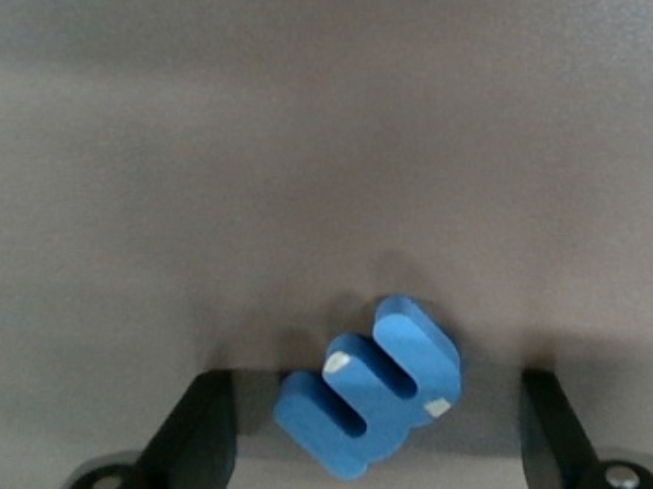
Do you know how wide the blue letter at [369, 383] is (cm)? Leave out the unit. 2.5
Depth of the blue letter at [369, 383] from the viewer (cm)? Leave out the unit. 14.1
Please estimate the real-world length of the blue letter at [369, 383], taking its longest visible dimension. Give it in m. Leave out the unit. 0.038
